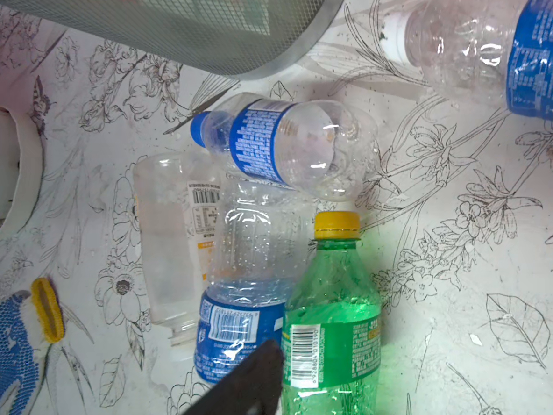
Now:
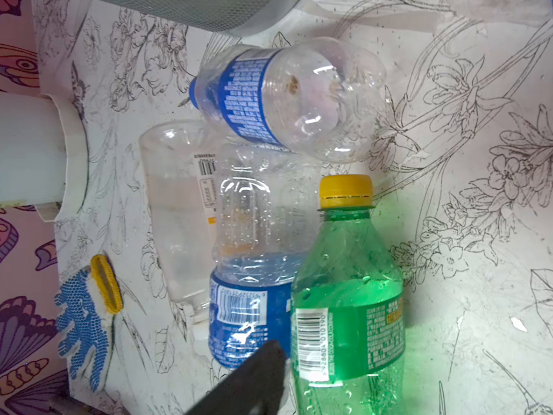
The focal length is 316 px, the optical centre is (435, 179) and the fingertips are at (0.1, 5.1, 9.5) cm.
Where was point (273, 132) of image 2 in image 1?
[279, 172]
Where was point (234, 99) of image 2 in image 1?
[245, 142]
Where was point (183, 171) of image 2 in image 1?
[177, 199]
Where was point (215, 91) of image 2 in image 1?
[226, 133]
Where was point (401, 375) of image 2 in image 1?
[375, 388]
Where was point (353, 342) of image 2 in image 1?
[340, 353]
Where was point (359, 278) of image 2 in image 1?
[348, 299]
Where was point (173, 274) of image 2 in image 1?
[156, 297]
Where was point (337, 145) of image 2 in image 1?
[334, 186]
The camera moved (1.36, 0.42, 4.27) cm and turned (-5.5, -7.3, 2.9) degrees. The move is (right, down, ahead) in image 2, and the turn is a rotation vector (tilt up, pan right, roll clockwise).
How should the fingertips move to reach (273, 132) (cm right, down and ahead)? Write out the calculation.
Match in image 1: (279, 172)
Lens distortion: small
Corrected for the turn = (279, 172) rotated by (5.5, 7.3, -2.9) degrees = (325, 149)
Disparity in x = 325 − 273 = 52 px
Pixels from centre = 325 − 435 = -110 px
Depth = (focal length × move right − pixels from centre × move ahead) ÷ disparity = (316 × 1.36 − (-110) × 4.27) ÷ 52 = (429.76 − (-469.7)) ÷ 52 = 899.46 ÷ 52 = 17.3 cm
Right of the camera ≈ -8.9 cm
Down from the camera ≈ -2.4 cm
Offset = (right, down, depth) − fingertips = (-8.9, -2.4, 17.3) − (0.1, 5.1, 9.5) = (-9.0, -7.5, 7.8) cm
Between the fingers? no
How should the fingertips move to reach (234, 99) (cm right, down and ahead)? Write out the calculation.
Match in image 1: (245, 142)
Lens distortion: small
Corrected for the turn = (245, 142) rotated by (5.5, 7.3, -2.9) degrees = (292, 122)
Disparity in x = 292 − 234 = 58 px
Pixels from centre = 292 − 435 = -143 px
Depth = (focal length × move right − pixels from centre × move ahead) ÷ disparity = (316 × 1.36 − (-143) × 4.27) ÷ 58 = (429.76 − (-610.61)) ÷ 58 = 1040.37 ÷ 58 = 17.9 cm
Right of the camera ≈ -11.4 cm
Down from the camera ≈ -4.2 cm
Offset = (right, down, depth) − fingertips = (-11.4, -4.2, 17.9) − (0.1, 5.1, 9.5) = (-11.5, -9.3, 8.4) cm
Between the fingers? no
